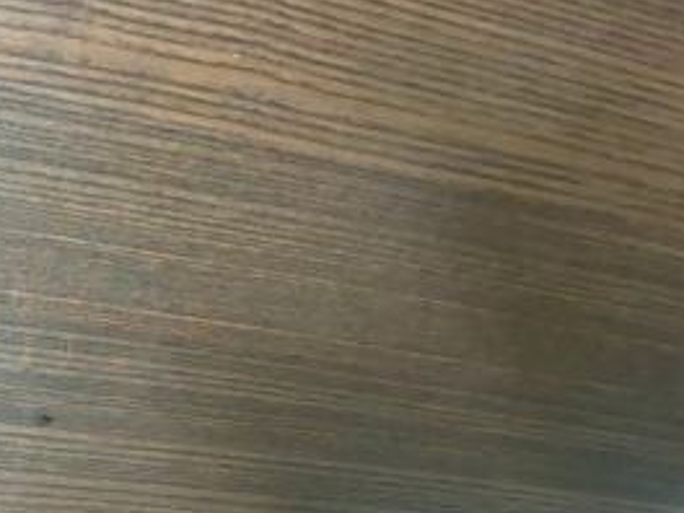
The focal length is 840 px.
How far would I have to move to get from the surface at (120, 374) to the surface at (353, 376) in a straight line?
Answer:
I'd say 2.4 inches.
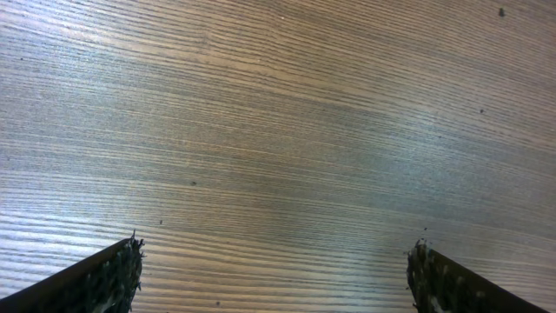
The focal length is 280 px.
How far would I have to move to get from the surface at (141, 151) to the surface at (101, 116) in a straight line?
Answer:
I'd say 1.3 inches.
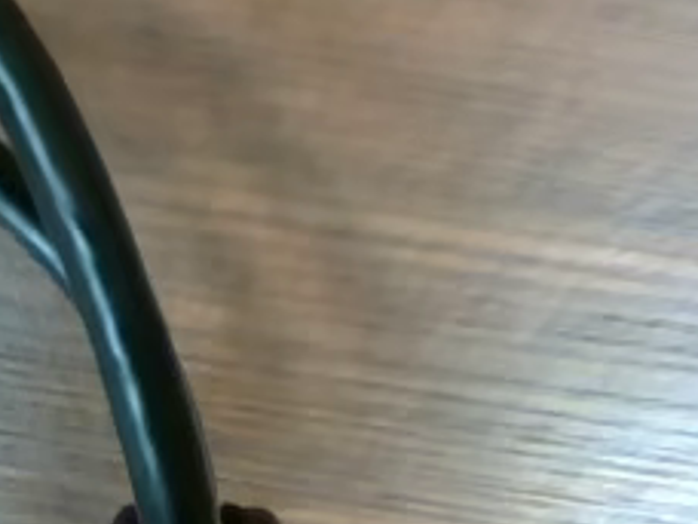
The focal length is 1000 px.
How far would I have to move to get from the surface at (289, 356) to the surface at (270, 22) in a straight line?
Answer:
I'd say 1.3 inches.
